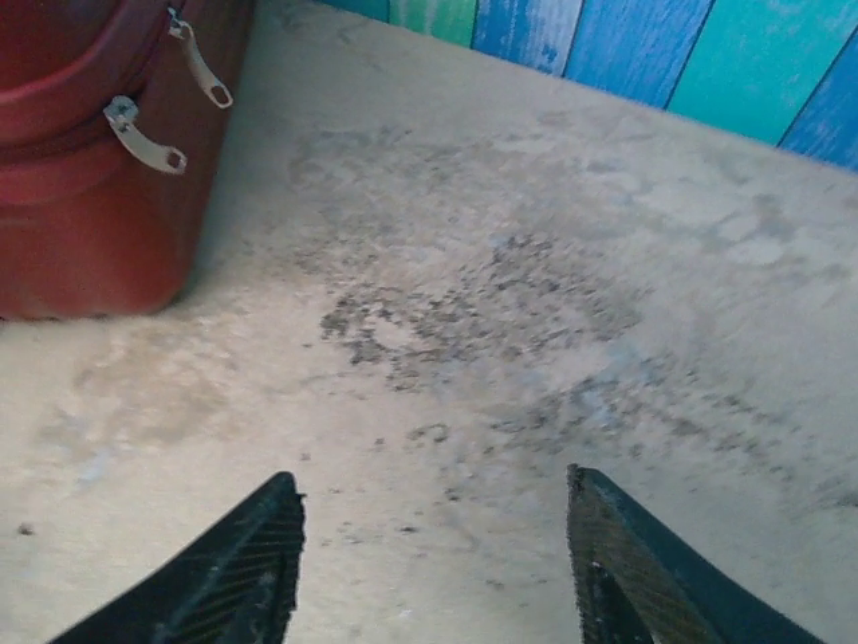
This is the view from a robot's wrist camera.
- Which side of the photo is the luggage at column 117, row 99 not on, right or left?
- right
- Without any mirroring error, which side of the gripper does the luggage show up on in the camera image, left or right?
- left
